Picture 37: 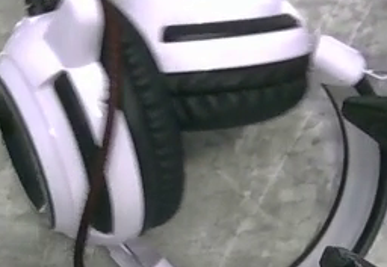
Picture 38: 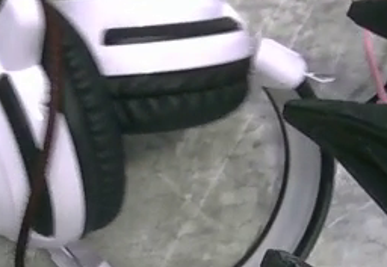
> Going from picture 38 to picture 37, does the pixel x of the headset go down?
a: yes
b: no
b
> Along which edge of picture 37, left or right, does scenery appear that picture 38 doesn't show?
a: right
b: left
b
